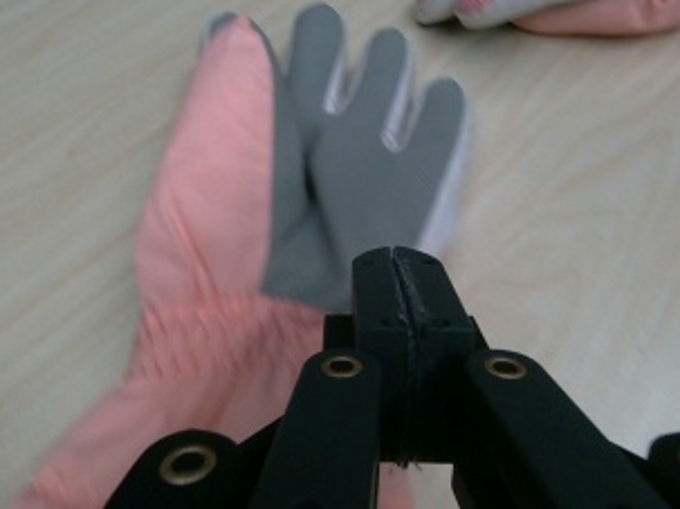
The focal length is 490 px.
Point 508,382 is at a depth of 68 millimetres.
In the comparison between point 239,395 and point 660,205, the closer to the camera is point 239,395.
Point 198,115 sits 150 millimetres from the camera.
